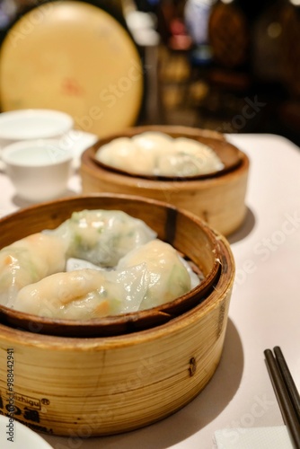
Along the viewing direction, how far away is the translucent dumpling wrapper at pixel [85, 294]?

44.6 cm

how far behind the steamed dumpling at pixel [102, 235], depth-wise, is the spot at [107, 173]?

9.4 cm

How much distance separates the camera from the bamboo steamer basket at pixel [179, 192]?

58.6 cm

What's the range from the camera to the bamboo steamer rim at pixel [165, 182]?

59.5 cm

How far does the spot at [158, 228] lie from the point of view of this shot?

55.1 cm

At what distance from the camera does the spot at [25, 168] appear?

63.7 cm

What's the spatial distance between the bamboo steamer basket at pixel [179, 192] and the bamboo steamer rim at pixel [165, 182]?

1.7 cm

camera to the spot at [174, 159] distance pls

62.5 cm

